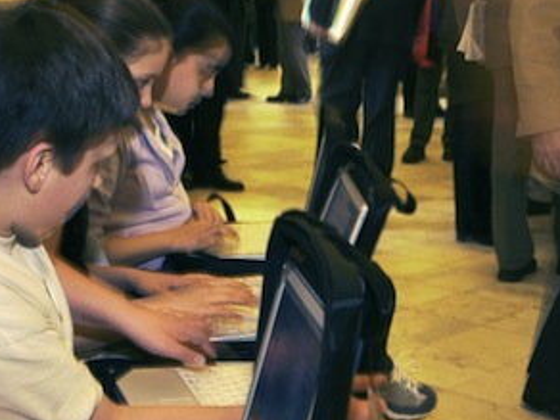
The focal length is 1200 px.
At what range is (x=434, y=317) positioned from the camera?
431cm

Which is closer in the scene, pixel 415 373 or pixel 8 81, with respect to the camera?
pixel 8 81

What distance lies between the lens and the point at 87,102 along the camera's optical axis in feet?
5.03

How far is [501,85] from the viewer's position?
15.1ft

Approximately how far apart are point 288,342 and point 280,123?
26.2 feet

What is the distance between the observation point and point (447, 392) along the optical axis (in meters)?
3.55

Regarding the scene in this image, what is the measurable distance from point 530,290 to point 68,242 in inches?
108

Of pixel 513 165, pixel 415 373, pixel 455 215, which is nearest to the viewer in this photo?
pixel 415 373

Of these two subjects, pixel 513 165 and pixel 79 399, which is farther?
pixel 513 165

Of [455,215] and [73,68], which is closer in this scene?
[73,68]

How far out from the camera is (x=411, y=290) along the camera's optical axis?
4.66 metres

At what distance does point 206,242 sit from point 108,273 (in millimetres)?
286

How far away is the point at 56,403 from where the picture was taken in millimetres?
1464

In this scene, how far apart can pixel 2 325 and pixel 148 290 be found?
0.89 m

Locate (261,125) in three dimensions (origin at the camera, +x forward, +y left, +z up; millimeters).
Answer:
(9141, 139, 642)

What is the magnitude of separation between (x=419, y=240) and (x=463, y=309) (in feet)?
3.67

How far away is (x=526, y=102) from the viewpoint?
2.87m

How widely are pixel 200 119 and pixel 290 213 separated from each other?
16.6 ft

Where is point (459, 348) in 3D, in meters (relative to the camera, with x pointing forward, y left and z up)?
(3.97, -0.59, -0.46)

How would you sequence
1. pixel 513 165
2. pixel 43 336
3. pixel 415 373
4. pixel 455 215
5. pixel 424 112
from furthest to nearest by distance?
1. pixel 424 112
2. pixel 455 215
3. pixel 513 165
4. pixel 415 373
5. pixel 43 336

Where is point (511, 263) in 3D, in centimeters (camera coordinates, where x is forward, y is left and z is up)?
(482, -93, -22)

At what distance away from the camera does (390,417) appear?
320 cm

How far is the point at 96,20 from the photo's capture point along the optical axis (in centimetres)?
231
